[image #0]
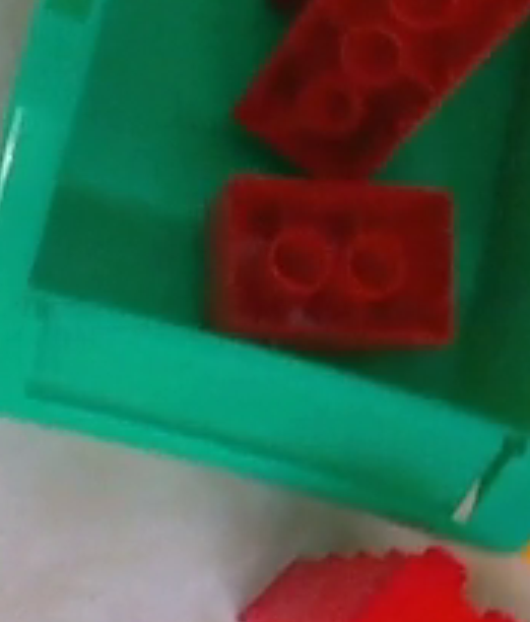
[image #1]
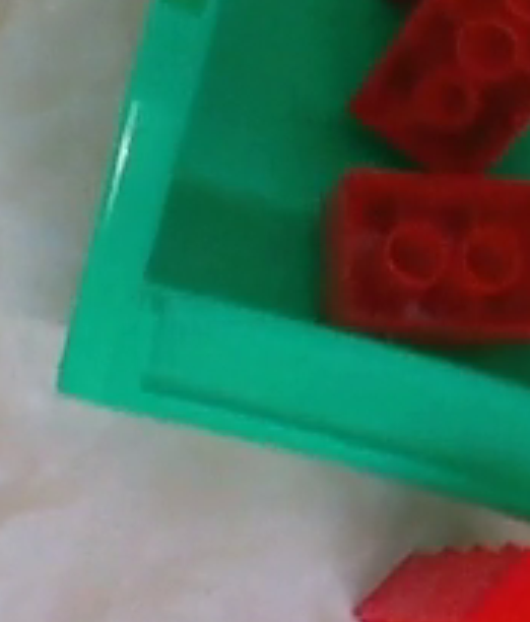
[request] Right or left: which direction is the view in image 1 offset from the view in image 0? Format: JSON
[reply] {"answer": "left"}
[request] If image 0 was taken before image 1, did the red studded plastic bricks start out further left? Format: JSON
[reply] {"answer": "yes"}
